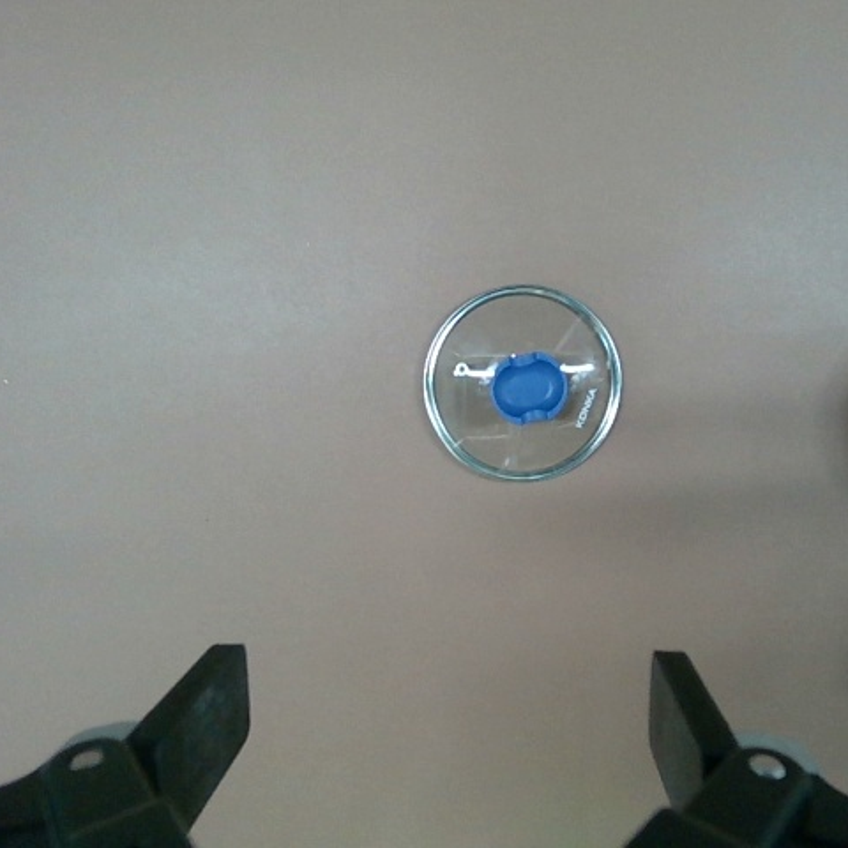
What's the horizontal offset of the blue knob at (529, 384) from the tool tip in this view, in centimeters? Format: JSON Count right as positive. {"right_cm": 3.8}
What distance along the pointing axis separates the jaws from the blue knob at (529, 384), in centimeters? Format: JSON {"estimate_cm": 39.1}
